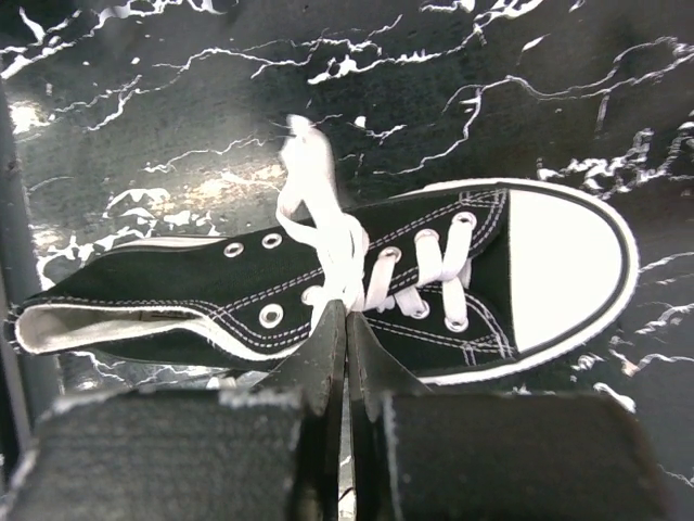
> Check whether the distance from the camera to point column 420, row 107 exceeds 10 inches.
no
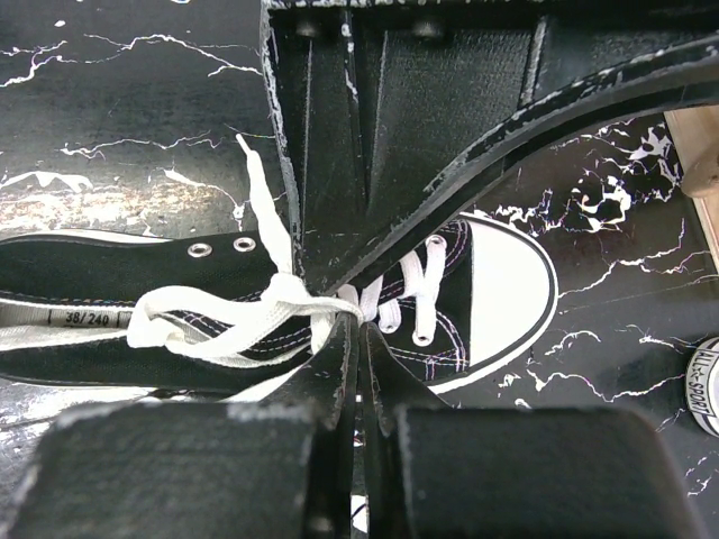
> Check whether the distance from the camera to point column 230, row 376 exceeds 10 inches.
no
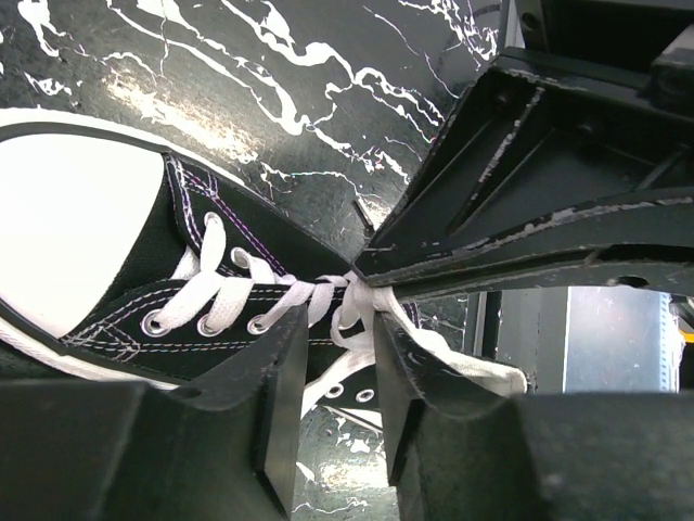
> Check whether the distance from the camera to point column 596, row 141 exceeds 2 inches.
yes
